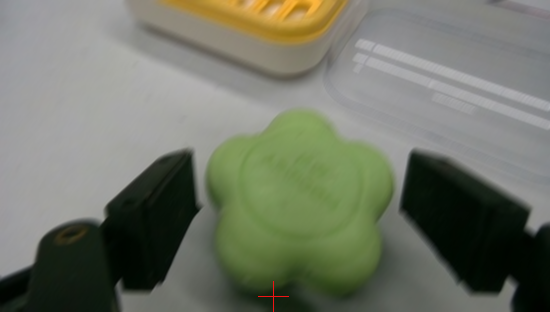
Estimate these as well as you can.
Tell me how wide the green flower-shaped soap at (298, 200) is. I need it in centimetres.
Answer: Approximately 5.6 cm
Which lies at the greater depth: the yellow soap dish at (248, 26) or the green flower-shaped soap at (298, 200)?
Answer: The yellow soap dish
